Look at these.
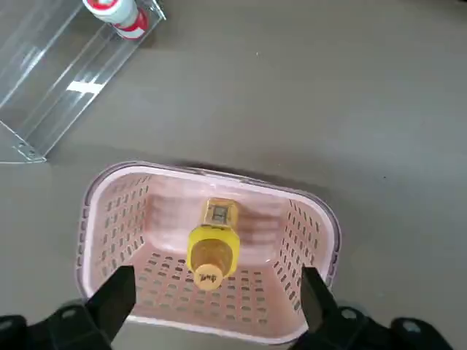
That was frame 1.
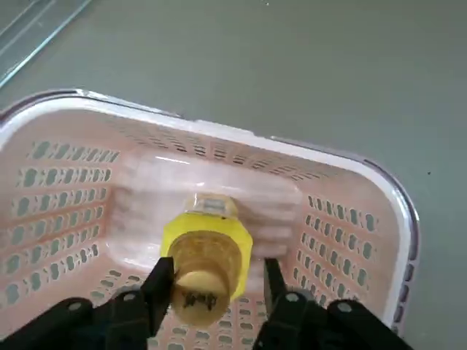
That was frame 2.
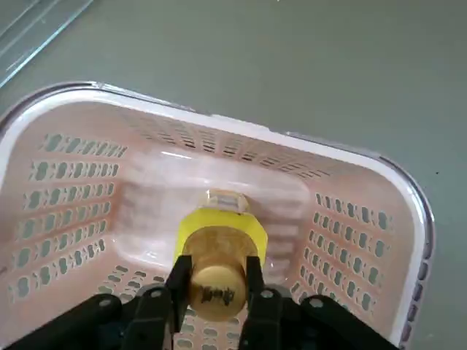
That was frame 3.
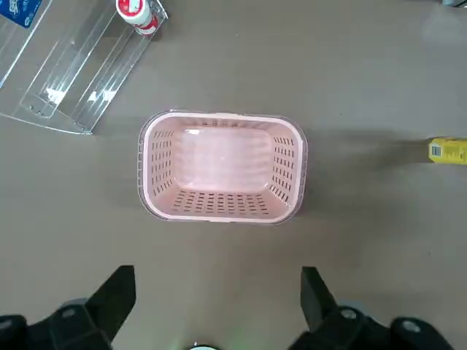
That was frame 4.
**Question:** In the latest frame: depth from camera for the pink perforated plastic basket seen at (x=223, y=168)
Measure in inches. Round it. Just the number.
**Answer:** 27

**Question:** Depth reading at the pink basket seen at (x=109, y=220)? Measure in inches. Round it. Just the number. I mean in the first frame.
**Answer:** 14

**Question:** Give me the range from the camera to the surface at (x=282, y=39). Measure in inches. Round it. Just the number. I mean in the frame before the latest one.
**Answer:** 14

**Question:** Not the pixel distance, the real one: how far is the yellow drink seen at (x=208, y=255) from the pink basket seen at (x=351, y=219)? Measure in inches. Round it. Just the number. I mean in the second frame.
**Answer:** 6

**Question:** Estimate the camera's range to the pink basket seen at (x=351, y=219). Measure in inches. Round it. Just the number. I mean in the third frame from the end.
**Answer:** 10

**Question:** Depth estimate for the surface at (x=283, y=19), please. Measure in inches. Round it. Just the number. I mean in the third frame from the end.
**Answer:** 14

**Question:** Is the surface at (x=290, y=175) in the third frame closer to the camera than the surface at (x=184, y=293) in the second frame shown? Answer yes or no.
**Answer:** No.

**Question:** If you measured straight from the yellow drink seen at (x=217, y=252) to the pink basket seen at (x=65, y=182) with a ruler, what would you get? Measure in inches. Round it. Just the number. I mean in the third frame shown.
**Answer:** 6

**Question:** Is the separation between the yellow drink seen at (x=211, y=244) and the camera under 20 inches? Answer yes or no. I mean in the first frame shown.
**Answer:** Yes.

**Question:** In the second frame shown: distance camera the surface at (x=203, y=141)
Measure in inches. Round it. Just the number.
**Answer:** 9

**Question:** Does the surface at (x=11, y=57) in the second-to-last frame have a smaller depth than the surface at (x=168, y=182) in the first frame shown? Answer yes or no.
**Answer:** Yes.

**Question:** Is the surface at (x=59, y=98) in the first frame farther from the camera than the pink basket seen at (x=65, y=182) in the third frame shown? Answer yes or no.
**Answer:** Yes.

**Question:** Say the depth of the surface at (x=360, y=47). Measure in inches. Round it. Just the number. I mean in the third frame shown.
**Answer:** 14

